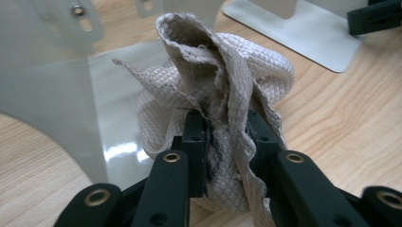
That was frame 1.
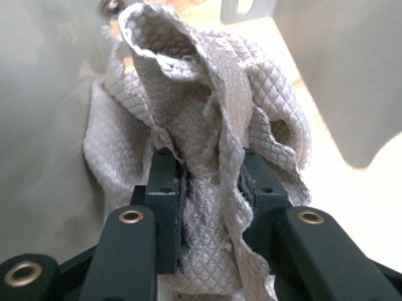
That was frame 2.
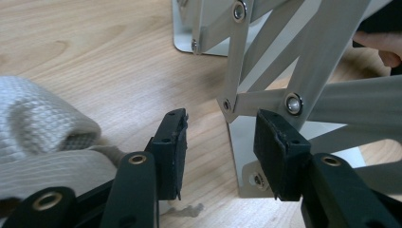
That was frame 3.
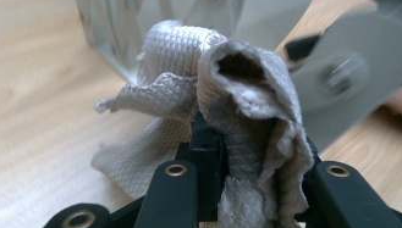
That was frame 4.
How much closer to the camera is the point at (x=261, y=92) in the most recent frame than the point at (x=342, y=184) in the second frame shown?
4.9 cm
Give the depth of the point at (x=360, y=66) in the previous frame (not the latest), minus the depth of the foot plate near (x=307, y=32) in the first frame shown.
4.4 cm
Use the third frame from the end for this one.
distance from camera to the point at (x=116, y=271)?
5.3 cm
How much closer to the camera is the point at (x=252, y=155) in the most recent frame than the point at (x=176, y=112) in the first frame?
2.1 cm
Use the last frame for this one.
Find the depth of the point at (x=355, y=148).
24.9 cm
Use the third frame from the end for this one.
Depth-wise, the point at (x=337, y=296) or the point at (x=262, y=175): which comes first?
The point at (x=337, y=296)
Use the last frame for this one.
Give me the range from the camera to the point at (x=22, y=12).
27.8 cm
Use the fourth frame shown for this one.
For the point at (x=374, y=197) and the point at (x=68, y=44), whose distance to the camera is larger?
The point at (x=68, y=44)
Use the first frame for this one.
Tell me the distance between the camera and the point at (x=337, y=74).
18.4 cm
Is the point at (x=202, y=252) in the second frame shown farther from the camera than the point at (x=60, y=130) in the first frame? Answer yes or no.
No
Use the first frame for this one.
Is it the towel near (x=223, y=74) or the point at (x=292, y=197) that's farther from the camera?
The towel near (x=223, y=74)
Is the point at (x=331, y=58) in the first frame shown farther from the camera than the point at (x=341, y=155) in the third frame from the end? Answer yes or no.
Yes
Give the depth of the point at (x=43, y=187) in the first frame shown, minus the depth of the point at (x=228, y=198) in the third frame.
-3.2 cm
